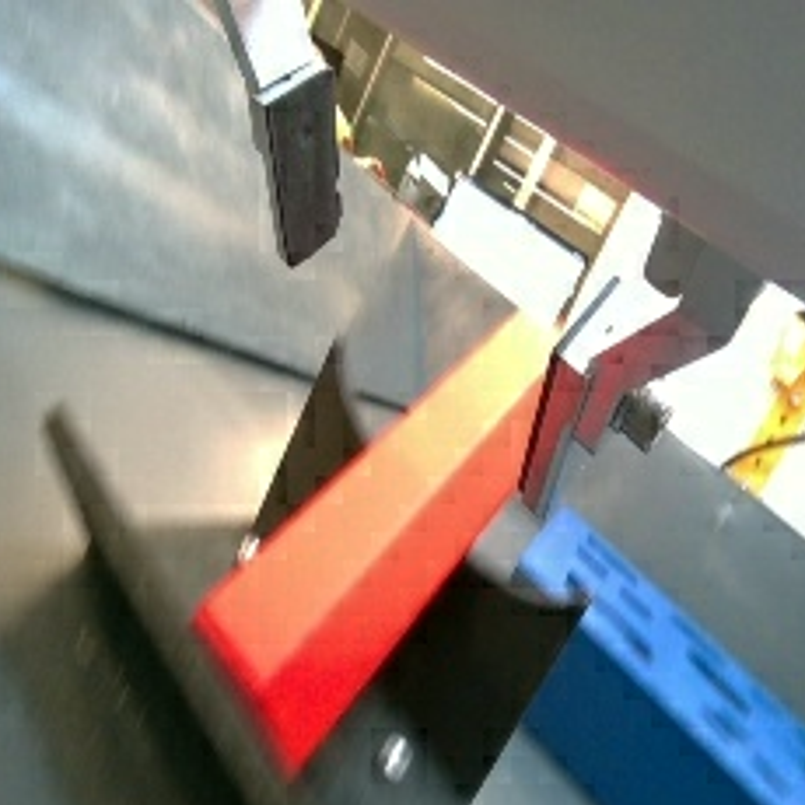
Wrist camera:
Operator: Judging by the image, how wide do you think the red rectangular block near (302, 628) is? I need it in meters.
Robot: around 0.044 metres
